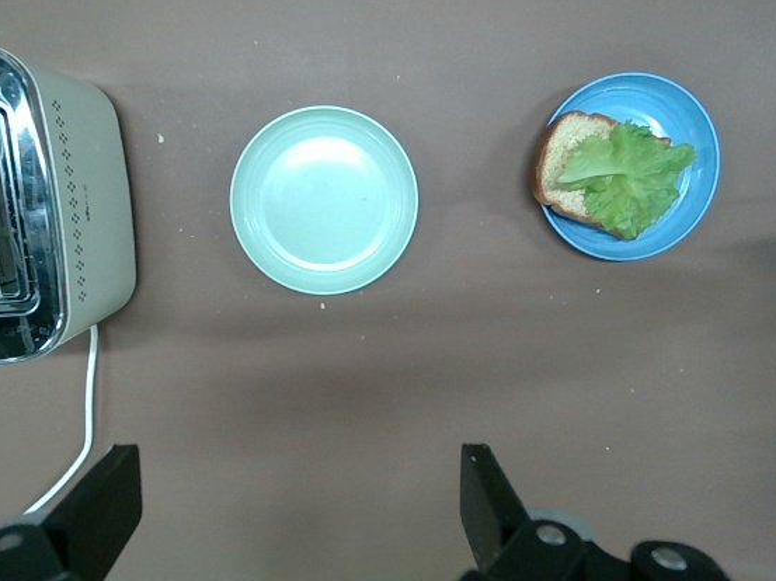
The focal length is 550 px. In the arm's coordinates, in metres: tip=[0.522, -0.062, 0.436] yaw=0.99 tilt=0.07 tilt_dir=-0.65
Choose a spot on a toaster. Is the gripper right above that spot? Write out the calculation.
Toaster: at (21, 138)
Going straight down, the gripper lands at: (329, 245)
Error right in the picture ≈ -0.226 m
Error up in the picture ≈ 0.113 m
Picture right, in the arm's axes = (cos(yaw), sin(yaw)) = (cos(0.99), sin(0.99)) = (0.549, 0.836)
Picture up, in the arm's axes = (-sin(yaw), cos(yaw)) = (-0.836, 0.549)
Move = error right · picture right + error up · picture up = -0.226 · (0.549, 0.836) + 0.113 · (-0.836, 0.549) = (-0.219, -0.127) m
Goal = tip + move = (0.522, -0.062) + (-0.219, -0.127) = (0.303, -0.189) m
Length of the move = √((-0.219)² + (-0.127)²) = 0.253 m
Lined up (within 0.02 m)? 0.253 ≥ 0.02, so no
